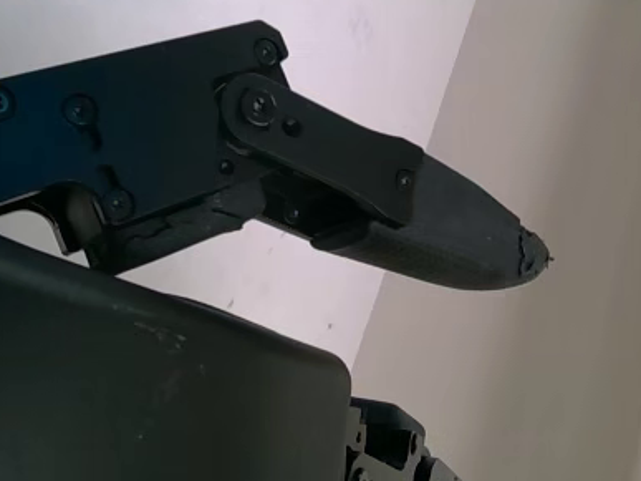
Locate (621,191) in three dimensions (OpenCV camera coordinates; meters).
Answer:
(0.234, -0.038, 0.508)

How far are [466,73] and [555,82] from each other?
7.9 cm

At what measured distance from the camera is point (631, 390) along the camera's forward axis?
46.9 cm

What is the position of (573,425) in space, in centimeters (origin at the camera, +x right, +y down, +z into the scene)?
(18.1, 13.2, 47.9)

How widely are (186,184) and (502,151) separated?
1.679ft

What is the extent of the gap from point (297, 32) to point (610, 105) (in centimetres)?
30.0

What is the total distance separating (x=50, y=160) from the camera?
0.239ft

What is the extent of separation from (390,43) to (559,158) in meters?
0.176

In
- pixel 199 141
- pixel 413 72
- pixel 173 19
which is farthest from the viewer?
pixel 413 72

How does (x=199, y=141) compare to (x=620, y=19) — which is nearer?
(x=199, y=141)

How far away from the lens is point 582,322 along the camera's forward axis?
19.57 inches

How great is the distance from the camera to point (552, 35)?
0.568 metres

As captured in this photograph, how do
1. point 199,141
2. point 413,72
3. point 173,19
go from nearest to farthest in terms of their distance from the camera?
1. point 199,141
2. point 173,19
3. point 413,72

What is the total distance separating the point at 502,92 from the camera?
0.574 metres

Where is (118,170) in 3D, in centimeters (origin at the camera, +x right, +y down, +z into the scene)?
(-2.4, -0.8, 7.7)

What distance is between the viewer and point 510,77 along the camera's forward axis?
1.880ft

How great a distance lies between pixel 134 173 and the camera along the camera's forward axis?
3.09 inches

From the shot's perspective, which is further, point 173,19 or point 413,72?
point 413,72

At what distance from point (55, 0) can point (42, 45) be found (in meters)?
0.016

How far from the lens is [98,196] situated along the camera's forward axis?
0.251 feet

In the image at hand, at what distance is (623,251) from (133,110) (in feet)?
1.602

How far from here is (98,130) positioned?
0.250 feet

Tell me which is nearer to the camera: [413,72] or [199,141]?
[199,141]
